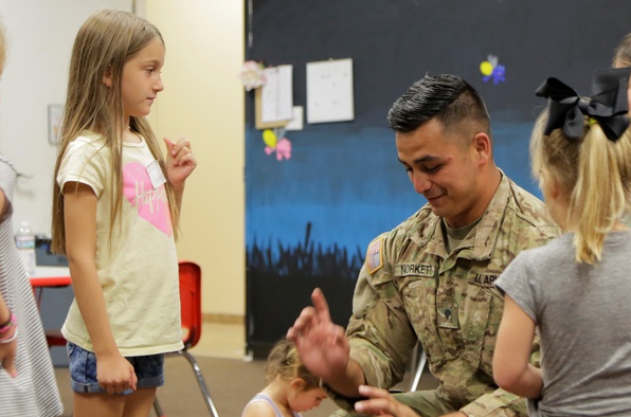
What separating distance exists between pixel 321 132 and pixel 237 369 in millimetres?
1532

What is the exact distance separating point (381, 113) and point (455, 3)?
0.77m

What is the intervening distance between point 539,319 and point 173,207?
1.01m

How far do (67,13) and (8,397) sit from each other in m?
5.87

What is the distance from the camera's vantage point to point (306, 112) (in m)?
7.00

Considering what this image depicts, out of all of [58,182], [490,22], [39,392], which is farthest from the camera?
[490,22]

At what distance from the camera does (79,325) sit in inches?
93.7

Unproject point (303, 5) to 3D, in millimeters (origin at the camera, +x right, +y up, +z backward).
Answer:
(-75, 1248, -7010)

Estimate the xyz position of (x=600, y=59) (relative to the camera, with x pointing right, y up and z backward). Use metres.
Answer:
(1.50, 0.78, -5.98)

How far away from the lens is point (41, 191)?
7157 millimetres

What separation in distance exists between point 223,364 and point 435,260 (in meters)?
4.64

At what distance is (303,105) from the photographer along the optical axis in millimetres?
7008

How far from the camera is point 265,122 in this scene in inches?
282

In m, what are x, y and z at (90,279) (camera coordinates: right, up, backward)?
(-0.45, -0.14, -2.28)

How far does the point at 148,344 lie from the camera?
2381 mm

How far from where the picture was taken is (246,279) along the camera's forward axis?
7271mm

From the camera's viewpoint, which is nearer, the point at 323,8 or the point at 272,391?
the point at 272,391

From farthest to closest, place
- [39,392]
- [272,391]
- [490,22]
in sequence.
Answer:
[490,22] → [272,391] → [39,392]

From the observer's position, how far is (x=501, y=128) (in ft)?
20.6

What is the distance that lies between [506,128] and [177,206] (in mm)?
3971

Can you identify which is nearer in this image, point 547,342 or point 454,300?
point 547,342

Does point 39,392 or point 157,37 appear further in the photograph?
point 157,37

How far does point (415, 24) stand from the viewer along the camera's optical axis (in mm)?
6580
